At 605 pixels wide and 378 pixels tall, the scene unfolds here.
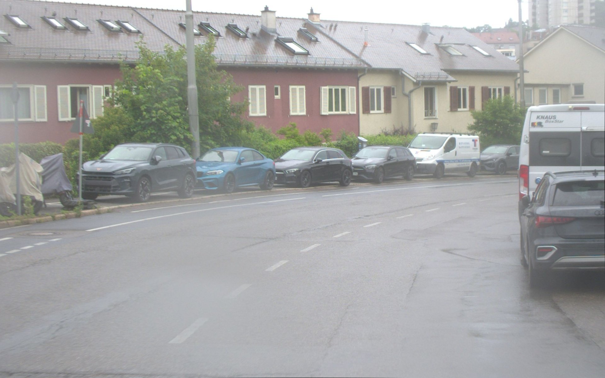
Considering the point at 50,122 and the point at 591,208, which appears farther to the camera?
the point at 50,122

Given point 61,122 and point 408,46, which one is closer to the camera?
point 61,122

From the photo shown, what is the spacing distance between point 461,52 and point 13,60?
107 ft

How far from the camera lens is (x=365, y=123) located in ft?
190

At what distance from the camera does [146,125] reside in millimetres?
37726

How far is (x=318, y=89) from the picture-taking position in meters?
55.2

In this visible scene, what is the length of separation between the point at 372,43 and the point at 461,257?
44.0 meters

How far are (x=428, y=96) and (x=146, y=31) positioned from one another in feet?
57.2

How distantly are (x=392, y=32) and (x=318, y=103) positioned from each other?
1131 centimetres

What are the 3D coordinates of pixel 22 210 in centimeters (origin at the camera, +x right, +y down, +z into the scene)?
(-612, 56, 2379)

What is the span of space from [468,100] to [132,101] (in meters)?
29.0

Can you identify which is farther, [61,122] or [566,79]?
[566,79]

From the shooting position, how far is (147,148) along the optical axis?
30216 millimetres

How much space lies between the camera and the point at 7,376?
773 cm

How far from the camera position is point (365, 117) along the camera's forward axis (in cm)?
5794

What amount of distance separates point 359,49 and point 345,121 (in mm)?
4882

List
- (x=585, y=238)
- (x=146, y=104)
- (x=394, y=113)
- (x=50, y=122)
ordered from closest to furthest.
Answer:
(x=585, y=238) < (x=146, y=104) < (x=50, y=122) < (x=394, y=113)

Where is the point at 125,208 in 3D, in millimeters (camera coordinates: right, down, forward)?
(-4375, 570, 27006)

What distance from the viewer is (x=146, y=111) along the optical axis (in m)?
38.1

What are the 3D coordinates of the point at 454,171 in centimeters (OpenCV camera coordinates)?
(687, -60, 4804)

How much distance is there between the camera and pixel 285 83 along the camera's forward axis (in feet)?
175

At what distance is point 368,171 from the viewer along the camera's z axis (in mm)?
42645

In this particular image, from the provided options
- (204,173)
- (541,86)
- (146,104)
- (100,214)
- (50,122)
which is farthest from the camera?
(541,86)
